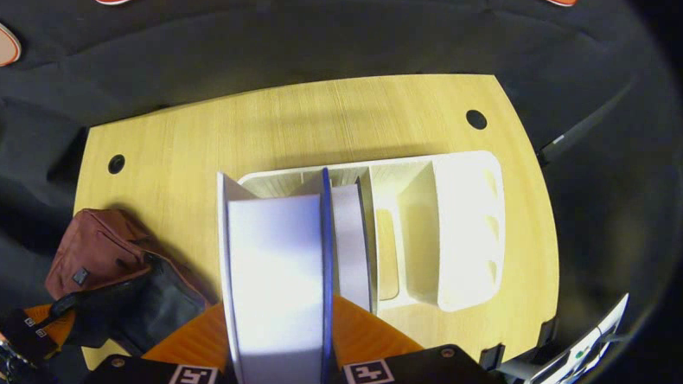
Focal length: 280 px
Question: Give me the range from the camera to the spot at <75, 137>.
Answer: Roughly 47 cm.

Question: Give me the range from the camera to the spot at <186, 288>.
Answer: Roughly 38 cm.

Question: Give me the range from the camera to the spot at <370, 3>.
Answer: Roughly 30 cm.

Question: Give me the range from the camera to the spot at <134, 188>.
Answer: Roughly 48 cm.

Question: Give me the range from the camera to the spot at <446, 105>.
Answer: Roughly 60 cm.

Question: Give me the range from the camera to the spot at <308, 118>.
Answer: Roughly 55 cm.

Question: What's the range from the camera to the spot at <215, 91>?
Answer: Roughly 50 cm.

